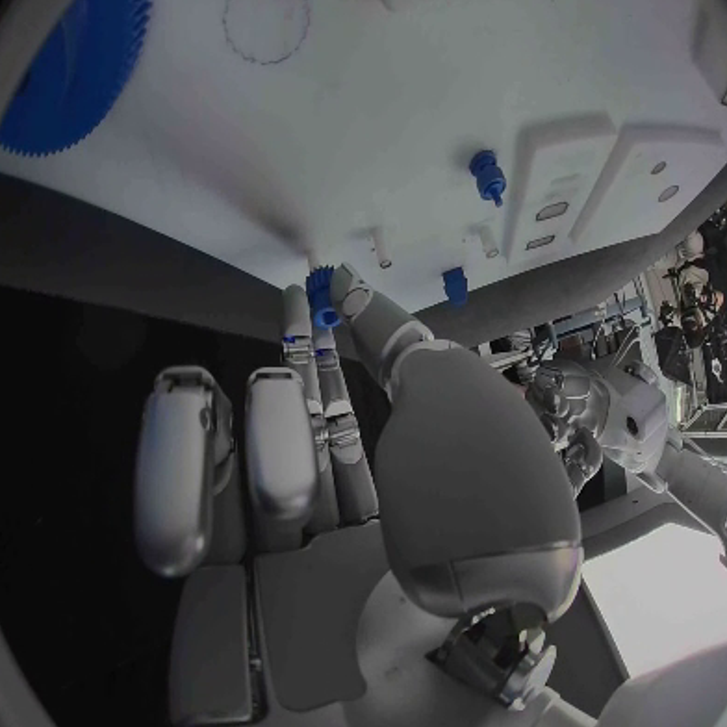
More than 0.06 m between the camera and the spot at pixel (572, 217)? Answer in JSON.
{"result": true}
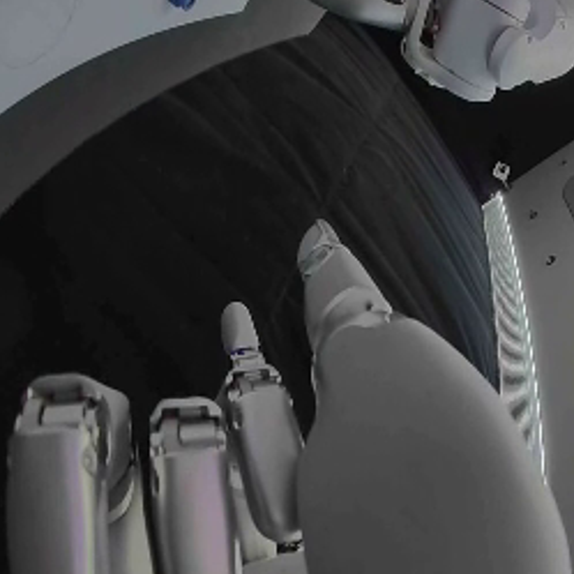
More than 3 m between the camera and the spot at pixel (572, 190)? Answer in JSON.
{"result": false}
